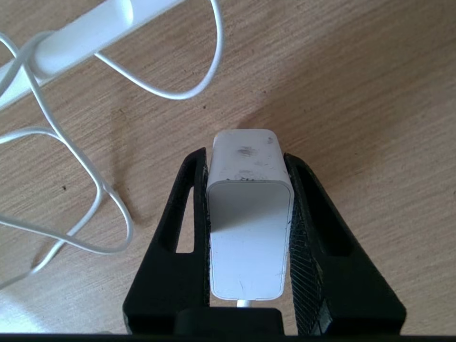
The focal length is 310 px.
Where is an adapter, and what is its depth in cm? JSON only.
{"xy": [249, 208], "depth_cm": 10.4}
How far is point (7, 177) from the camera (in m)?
0.167
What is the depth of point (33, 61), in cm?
12.6
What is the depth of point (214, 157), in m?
0.119
